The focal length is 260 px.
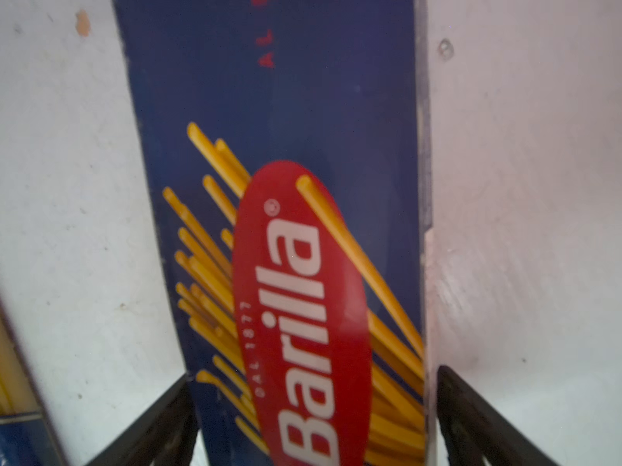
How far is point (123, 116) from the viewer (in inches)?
3.84

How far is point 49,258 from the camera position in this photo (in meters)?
0.11

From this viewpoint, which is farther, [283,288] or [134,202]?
[134,202]

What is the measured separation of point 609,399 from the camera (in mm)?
99

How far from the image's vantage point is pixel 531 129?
8.5 cm

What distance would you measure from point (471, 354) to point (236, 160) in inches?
4.22

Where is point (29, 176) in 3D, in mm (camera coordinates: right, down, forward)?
(-113, -21, 105)

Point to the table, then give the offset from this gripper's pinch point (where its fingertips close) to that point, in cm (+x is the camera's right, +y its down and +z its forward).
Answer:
[561,243], offset (8.8, -4.7, -0.4)

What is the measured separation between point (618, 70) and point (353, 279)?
104 mm

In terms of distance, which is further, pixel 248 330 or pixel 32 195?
pixel 32 195

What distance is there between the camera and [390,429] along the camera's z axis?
66 mm

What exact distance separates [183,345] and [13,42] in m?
0.12

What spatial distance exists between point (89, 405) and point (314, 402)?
0.403 feet

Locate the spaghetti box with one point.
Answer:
(279,101)

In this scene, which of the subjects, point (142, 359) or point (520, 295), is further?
point (142, 359)

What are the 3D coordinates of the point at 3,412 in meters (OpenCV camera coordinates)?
(-0.129, 0.071, 0.111)

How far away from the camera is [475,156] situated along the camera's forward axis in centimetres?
8.8

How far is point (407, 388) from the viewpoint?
64 millimetres

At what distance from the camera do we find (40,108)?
0.329 ft
